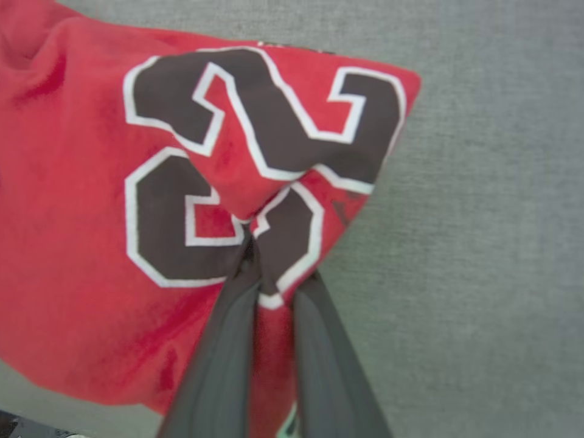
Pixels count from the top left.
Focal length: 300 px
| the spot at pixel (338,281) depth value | 12.7 centimeters |
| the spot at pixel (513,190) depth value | 12.3 centimeters |
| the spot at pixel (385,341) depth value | 12.6 centimeters |
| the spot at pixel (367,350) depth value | 12.7 centimeters |
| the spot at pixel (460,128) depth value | 12.5 centimeters |
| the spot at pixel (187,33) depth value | 13.1 centimeters |
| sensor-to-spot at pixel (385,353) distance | 12.6 centimeters |
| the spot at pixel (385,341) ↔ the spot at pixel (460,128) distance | 9.2 centimeters |
